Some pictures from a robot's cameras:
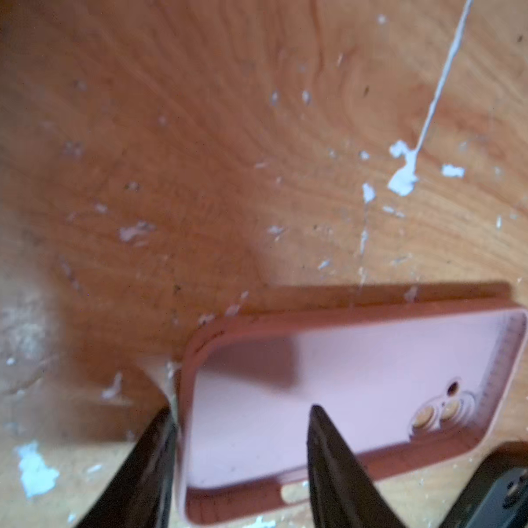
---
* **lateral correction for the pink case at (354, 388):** right
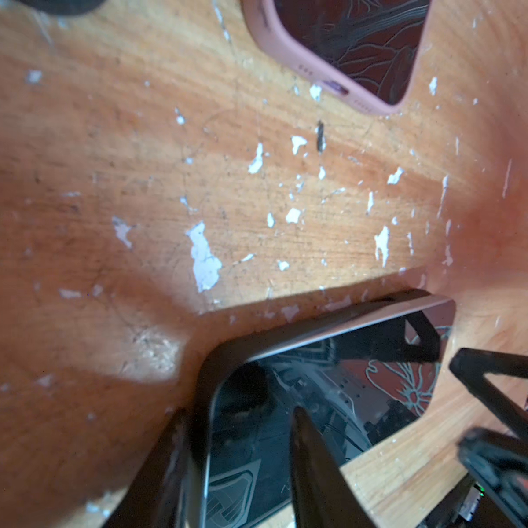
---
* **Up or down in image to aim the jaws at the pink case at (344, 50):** up
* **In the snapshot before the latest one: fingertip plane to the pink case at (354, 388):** 0.8 inches
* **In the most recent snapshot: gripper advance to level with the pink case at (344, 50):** 1.8 inches
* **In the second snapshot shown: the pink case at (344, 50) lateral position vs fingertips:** 1.4 inches right
